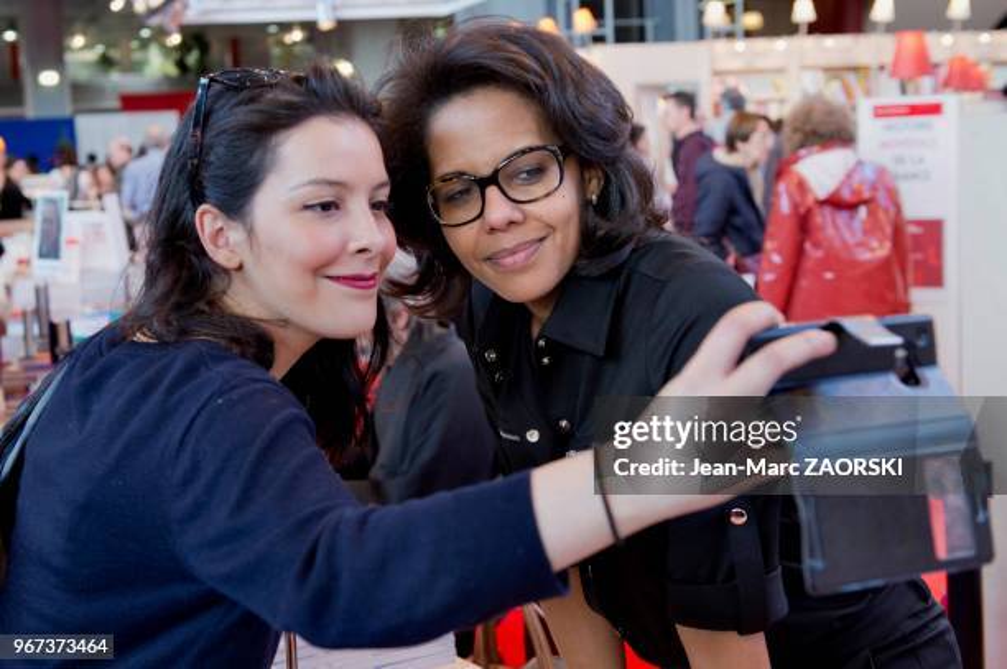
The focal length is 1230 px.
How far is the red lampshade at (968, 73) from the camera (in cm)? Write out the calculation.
Edge pixels: (942, 79), (988, 79)
Physical size: about 32.2 cm
Size in pixels = 988 - 942 = 46 px
Distance from the camera = focal length * physical size / size in pixels = 1230 * 32.2 / 46 = 861.0 cm
